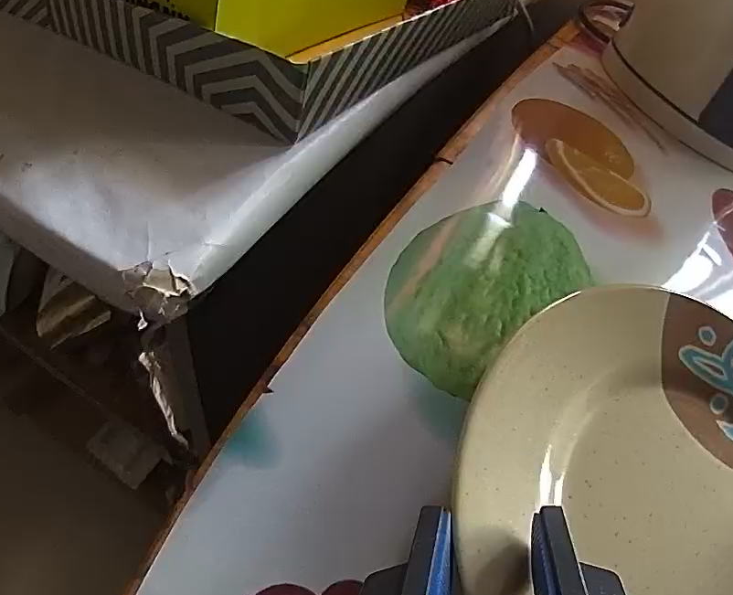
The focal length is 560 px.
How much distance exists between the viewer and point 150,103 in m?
0.214

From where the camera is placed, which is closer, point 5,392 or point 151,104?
point 151,104

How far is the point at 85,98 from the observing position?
0.698ft

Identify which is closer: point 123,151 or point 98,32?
point 123,151

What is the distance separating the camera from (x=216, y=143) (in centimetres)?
20.4

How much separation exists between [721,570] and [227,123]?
0.231 metres

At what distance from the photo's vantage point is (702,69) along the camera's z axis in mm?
253

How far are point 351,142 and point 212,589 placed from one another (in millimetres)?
179

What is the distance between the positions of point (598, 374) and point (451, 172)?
0.102 m

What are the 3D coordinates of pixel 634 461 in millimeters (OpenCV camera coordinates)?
(73, 44, 137)

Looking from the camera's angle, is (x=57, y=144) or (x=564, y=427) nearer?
(x=564, y=427)

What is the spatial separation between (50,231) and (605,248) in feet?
0.671

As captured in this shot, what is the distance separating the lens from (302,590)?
0.388 ft

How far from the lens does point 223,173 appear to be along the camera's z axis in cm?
19.6

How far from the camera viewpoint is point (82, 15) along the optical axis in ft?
0.729

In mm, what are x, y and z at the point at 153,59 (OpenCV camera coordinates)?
(-96, -104, 217)

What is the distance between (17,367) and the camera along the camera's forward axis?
61.8 cm

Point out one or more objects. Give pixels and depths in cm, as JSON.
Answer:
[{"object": "striped tray", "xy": [270, 85], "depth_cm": 19.5}]
